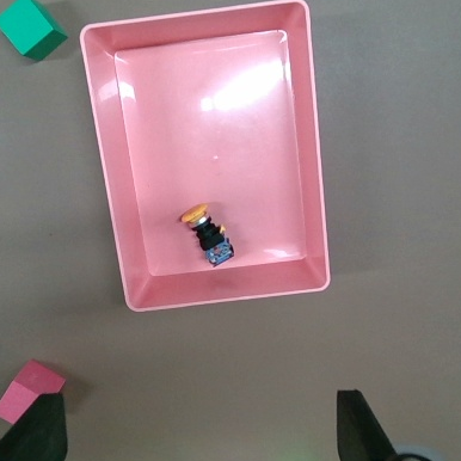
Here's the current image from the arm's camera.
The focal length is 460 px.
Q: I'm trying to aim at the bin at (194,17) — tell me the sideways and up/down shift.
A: left: 2.6 centimetres, up: 24.7 centimetres
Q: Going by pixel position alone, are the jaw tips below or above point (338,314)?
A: below
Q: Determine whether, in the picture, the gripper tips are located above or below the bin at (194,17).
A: below
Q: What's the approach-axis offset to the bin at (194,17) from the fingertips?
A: ~35.8 centimetres
